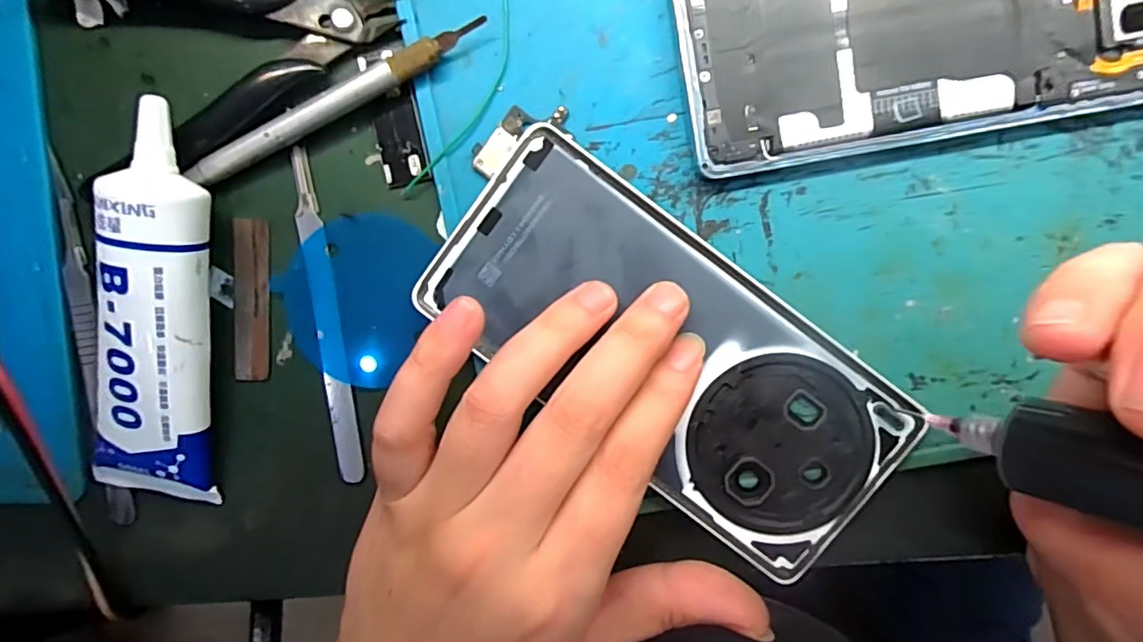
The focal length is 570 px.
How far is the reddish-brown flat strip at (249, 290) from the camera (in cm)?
19.8
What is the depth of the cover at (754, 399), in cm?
18.8
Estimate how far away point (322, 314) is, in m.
0.195
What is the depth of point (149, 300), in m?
0.169
